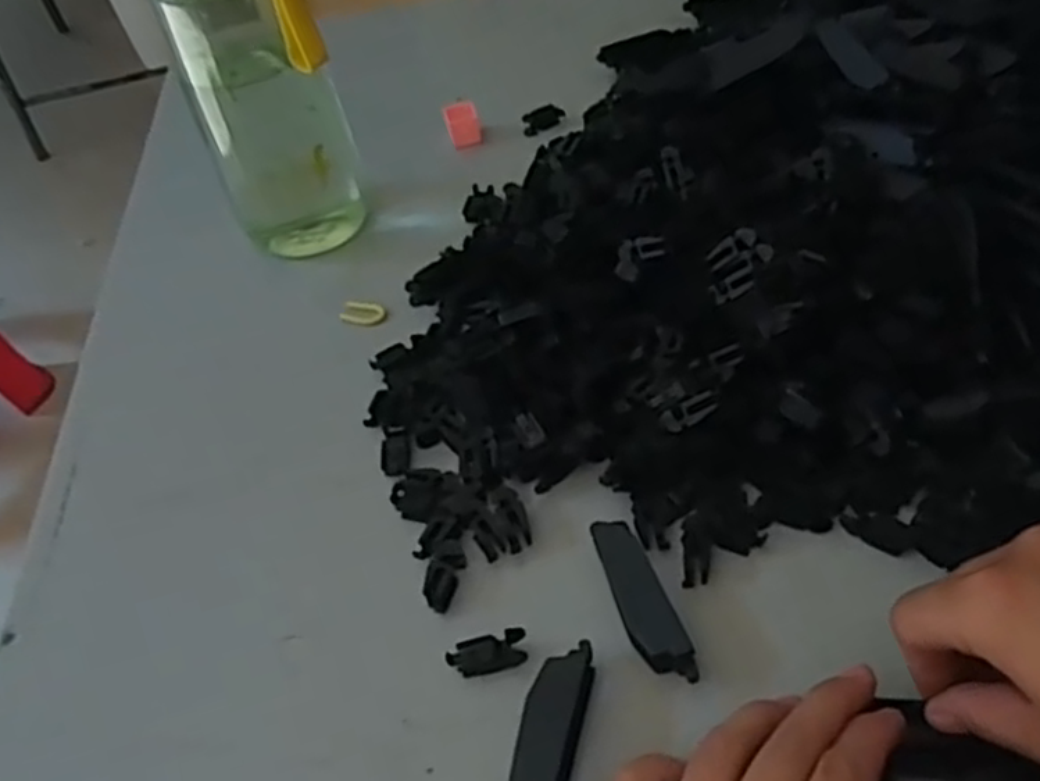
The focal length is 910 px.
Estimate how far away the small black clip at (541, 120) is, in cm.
60.7
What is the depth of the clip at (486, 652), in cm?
34.5
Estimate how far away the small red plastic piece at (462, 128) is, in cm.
59.4
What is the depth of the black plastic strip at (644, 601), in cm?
35.3
